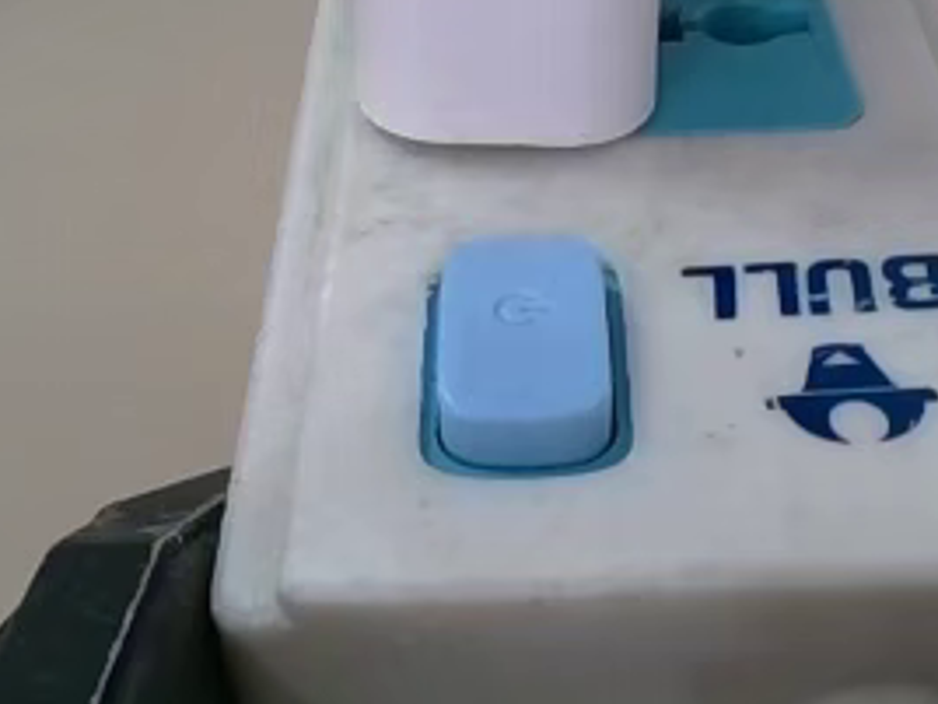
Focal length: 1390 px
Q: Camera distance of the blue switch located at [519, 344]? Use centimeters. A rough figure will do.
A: 8 centimeters
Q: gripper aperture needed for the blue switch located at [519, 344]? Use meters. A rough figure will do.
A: 0.01 meters
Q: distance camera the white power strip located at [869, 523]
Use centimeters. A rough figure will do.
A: 8 centimeters
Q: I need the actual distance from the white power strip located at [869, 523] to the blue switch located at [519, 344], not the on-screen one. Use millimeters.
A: 23 millimeters
